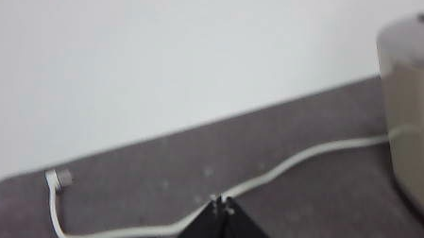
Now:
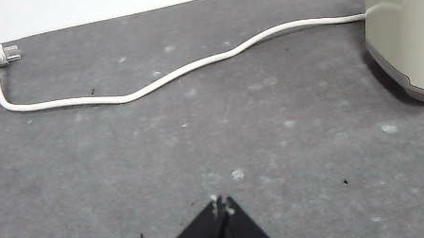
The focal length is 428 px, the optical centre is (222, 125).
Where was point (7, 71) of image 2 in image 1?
[61, 197]
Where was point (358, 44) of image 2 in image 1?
[386, 170]
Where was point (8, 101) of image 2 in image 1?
[64, 232]
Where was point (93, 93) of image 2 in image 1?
[141, 221]
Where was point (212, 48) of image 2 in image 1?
[248, 172]
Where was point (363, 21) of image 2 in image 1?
[387, 145]
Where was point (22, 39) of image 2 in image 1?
[72, 160]
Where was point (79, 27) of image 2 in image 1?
[124, 148]
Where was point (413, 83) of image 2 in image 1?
out of view
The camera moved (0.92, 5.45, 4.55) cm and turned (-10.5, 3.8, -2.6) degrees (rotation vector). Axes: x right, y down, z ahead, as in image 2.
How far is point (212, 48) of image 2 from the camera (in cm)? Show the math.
In image 1: (248, 172)
Lens distortion: small
Corrected for the turn = (248, 172) rotated by (10.5, -3.8, 2.6) degrees = (219, 94)
Parallax in y = 94 − 48 = 46 px
Pixels from centre = 94 − 125 = -31 px
Depth = (focal length × move down − pixels from centre × move ahead) ÷ parallax = (428 × 5.45 − (-31) × 4.55) ÷ 46 = (2332.6 − (-141.05)) ÷ 46 = 2473.65 ÷ 46 = 53.8 cm
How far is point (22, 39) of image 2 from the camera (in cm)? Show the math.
In image 1: (72, 160)
Lens distortion: small
Corrected for the turn = (72, 160) rotated by (10.5, -3.8, 2.6) degrees = (39, 73)
Parallax in y = 73 − 39 = 34 px
Pixels from centre = 73 − 125 = -52 px
Depth = (focal length × move down − pixels from centre × move ahead) ÷ parallax = (428 × 5.45 − (-52) × 4.55) ÷ 34 = (2332.6 − (-236.6)) ÷ 34 = 2569.2 ÷ 34 = 75.6 cm
